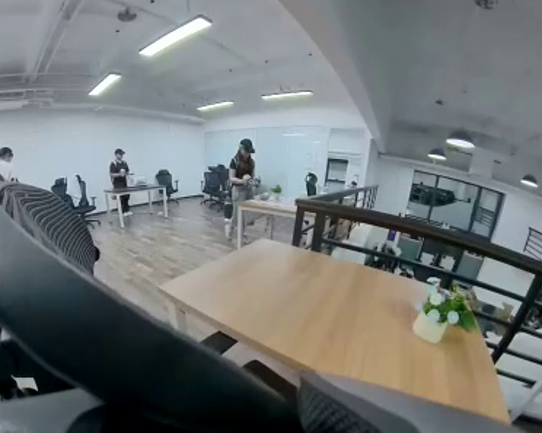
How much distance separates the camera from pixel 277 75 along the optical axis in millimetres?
4694

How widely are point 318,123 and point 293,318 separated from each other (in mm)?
5347

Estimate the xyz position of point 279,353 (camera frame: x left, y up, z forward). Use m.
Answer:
(-0.031, -0.407, 0.578)

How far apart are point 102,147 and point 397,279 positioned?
6.046 meters

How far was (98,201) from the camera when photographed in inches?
177.62

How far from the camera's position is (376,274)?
1.147m

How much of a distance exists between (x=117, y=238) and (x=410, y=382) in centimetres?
411.4

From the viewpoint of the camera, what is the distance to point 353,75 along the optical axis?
1.877 metres

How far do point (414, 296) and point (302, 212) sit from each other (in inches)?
33.84

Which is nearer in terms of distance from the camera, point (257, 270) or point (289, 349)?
point (289, 349)

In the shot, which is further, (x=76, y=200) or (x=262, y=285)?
(x=76, y=200)

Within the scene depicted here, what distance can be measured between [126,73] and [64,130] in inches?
70.36

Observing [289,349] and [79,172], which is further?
[79,172]

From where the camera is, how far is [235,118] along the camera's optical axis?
5.782 meters

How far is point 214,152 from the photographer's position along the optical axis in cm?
602.1

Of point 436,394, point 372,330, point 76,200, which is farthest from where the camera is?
point 76,200

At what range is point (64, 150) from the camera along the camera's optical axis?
3736 mm

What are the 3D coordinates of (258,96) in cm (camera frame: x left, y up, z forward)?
(27.2, 304.4, 547.7)

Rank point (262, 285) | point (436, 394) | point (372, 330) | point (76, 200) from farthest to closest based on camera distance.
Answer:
point (76, 200) → point (262, 285) → point (372, 330) → point (436, 394)

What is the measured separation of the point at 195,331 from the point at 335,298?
123.9cm

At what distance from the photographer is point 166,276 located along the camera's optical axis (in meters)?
2.307

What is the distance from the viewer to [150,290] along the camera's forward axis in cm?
199.4

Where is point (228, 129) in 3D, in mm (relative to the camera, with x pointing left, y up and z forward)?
(1117, 2388, 5889)
